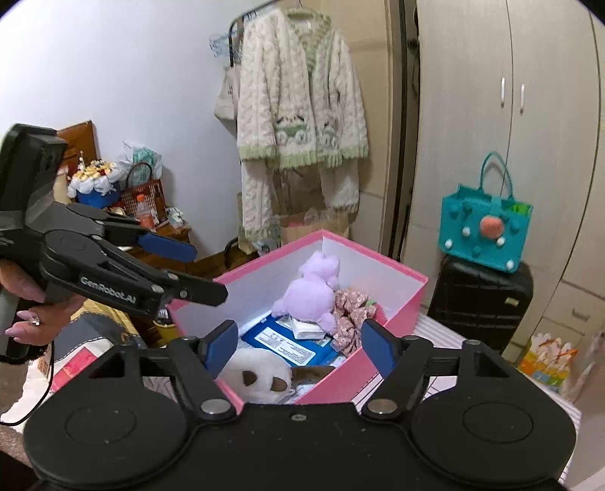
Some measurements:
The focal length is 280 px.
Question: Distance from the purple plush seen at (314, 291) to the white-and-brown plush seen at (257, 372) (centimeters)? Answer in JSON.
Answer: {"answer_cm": 13.6}

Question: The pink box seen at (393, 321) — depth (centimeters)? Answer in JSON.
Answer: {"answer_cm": 31.0}

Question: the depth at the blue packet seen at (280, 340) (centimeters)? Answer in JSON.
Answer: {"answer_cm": 39.6}

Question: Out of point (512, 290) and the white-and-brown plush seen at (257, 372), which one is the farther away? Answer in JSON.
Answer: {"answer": "point (512, 290)"}

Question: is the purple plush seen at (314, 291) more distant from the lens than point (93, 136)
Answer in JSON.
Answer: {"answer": false}

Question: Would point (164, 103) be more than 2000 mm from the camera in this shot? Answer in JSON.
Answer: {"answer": false}

